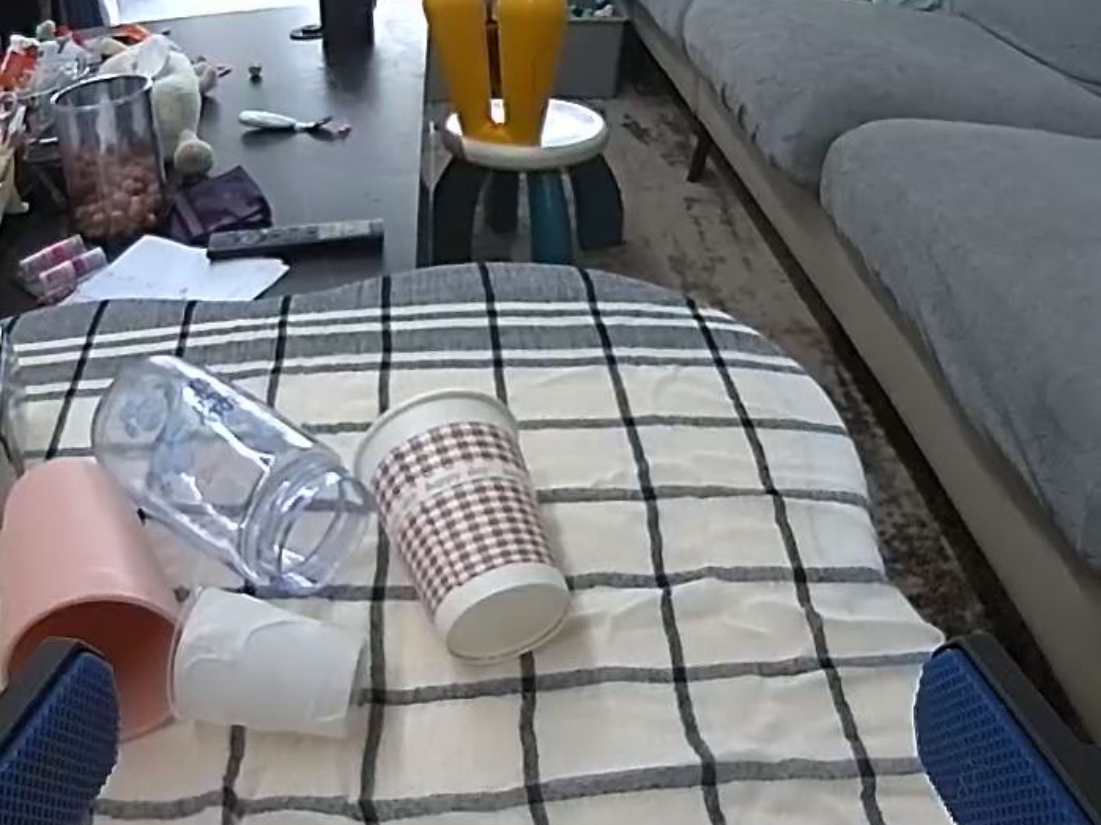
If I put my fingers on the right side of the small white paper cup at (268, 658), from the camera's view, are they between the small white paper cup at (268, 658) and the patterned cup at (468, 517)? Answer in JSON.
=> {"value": "yes"}
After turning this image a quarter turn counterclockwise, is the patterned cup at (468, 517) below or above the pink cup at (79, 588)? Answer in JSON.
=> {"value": "above"}
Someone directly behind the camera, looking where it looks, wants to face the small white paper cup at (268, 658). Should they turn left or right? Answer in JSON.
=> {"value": "left"}
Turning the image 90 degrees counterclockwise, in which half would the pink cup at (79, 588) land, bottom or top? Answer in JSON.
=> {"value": "bottom"}
